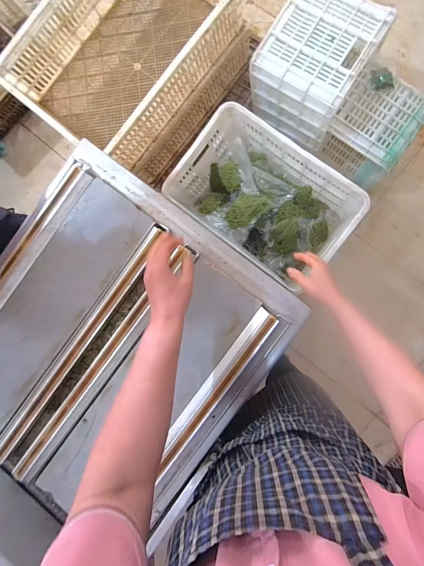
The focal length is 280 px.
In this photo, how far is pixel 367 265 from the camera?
47.54 inches

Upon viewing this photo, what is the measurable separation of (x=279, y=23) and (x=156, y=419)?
42.19 inches

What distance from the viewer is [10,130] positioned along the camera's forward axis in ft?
4.841

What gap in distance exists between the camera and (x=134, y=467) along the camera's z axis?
36.4 cm

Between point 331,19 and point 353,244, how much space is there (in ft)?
2.694

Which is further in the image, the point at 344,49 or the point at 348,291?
the point at 348,291

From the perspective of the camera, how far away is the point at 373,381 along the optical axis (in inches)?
16.02

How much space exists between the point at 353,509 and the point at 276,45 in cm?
105.2

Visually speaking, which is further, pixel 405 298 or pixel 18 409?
pixel 405 298

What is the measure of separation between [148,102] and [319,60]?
522 mm

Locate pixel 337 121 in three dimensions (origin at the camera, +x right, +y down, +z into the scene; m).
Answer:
(0.445, -0.576, 0.896)

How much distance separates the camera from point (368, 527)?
0.228 meters

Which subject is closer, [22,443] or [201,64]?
[22,443]

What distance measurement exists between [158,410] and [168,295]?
155 millimetres

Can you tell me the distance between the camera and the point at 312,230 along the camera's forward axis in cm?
86.2

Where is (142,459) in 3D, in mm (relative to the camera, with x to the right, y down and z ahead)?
(-80, 210, 376)

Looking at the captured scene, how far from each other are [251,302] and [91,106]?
893 millimetres

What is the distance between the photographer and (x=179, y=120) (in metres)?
0.908

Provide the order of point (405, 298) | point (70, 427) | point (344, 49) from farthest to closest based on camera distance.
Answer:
point (405, 298), point (344, 49), point (70, 427)

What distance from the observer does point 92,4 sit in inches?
32.93

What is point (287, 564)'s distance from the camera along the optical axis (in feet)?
0.741

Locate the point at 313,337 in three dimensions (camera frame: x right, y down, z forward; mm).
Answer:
(478, 239, 1283)

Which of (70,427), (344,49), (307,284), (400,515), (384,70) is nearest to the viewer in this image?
(400,515)
